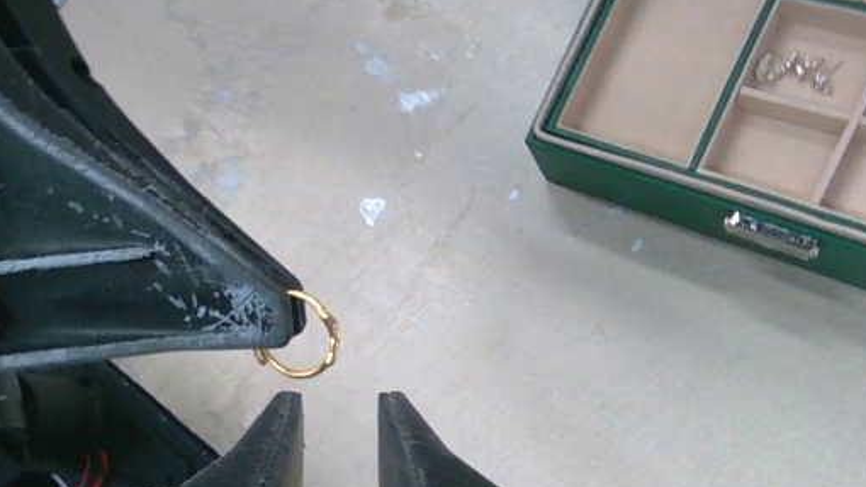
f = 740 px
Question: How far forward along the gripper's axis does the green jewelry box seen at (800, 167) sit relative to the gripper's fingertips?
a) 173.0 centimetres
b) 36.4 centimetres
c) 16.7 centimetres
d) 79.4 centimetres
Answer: c)

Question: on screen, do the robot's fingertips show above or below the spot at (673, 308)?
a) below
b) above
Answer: a)

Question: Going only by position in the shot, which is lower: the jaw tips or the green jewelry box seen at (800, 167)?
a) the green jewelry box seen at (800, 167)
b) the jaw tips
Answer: b)

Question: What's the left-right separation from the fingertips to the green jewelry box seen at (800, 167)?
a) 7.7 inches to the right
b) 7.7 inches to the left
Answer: a)

